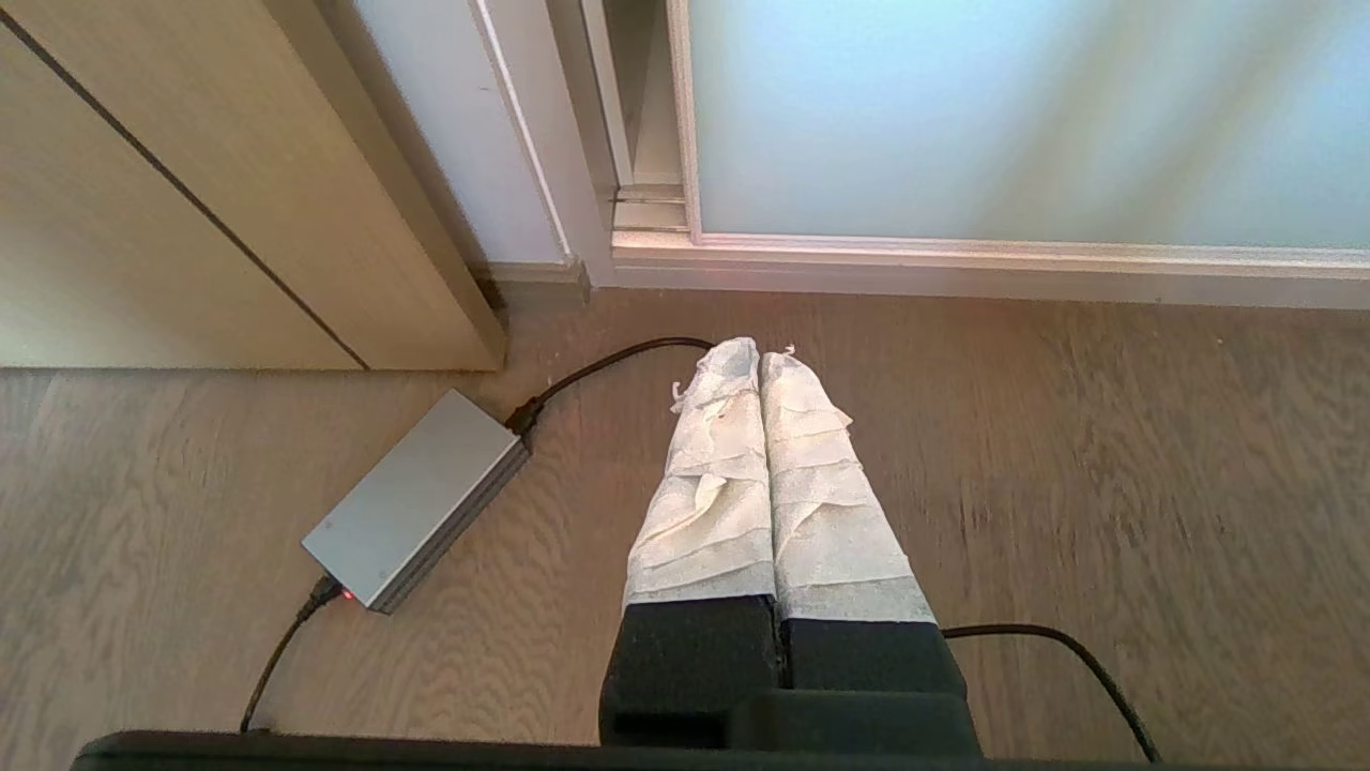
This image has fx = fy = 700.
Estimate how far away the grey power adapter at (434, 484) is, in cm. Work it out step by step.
Real span: about 20.5 cm
Edges: (340, 583), (496, 420)
Apparent span = sqrt((496 - 340)^2 + (583 - 420)^2) = 226 px
Distance = focal length * real span / apparent span = 700 * 20.5 / 226 = 63.5 cm
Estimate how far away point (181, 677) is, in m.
0.678
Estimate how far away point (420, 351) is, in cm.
73.4
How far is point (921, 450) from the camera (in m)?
0.748
